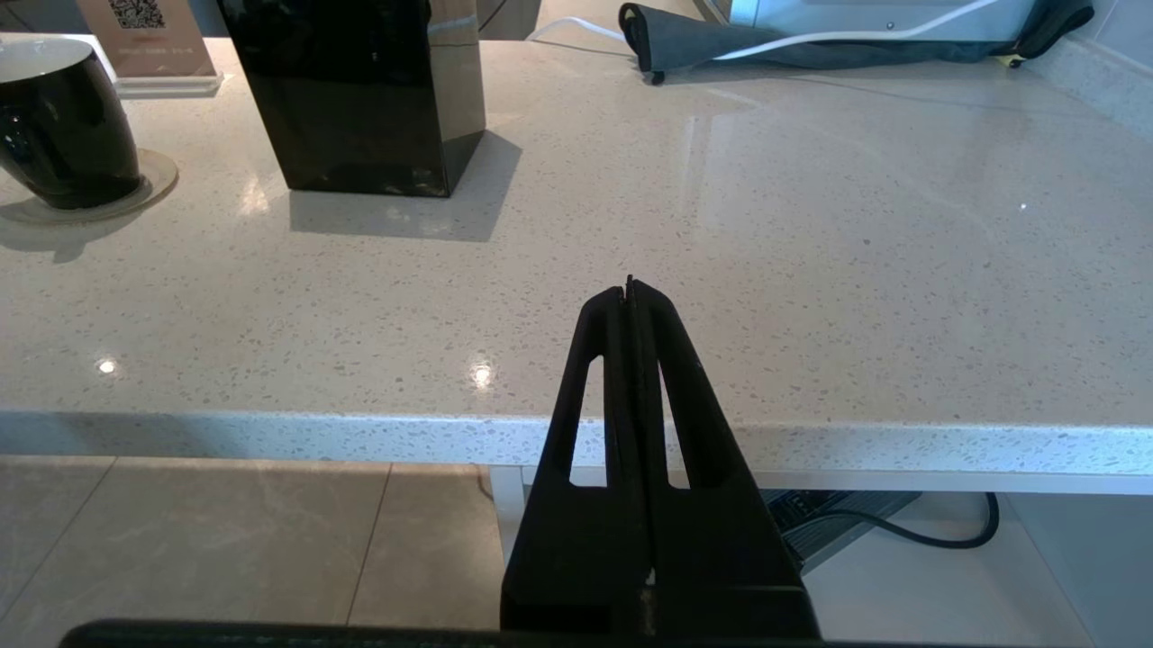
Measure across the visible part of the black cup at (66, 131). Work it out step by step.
Real size ≈ 12.1 cm
Edge pixels: (59, 38), (73, 208)
Size in pixels = √((73 − 59)² + (208 − 38)²) = 171 px
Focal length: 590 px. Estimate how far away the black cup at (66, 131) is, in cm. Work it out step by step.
Depth = focal length × real size / size in pixels = 590 × 12.1 / 171 = 41.7 cm
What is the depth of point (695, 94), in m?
0.61
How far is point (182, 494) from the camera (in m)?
1.21
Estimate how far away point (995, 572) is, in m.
1.11
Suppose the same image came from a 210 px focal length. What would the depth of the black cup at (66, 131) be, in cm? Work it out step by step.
Depth = focal length × real size / size in pixels = 210 × 12.1 / 171 = 14.9 cm
